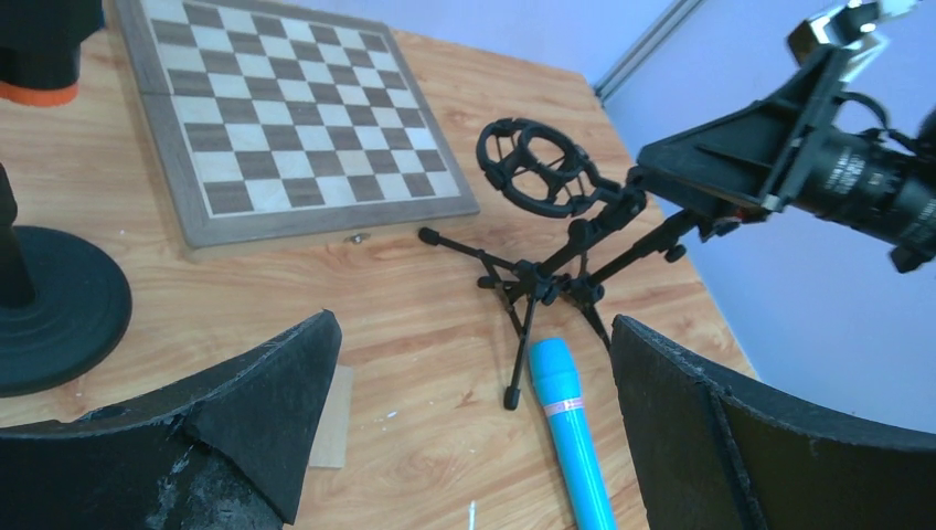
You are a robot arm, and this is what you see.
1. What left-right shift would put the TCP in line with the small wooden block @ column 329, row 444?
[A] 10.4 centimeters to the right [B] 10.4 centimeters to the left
[B]
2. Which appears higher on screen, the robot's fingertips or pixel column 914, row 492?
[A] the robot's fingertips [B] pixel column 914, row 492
[A]
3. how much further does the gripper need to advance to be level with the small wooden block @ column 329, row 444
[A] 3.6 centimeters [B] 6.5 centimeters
[A]
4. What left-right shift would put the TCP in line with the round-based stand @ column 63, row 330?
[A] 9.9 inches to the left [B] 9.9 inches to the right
[A]
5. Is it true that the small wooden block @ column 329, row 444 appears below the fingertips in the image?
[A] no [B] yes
[B]
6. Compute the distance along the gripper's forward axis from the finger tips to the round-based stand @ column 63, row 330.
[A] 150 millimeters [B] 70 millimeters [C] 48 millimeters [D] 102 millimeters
[B]
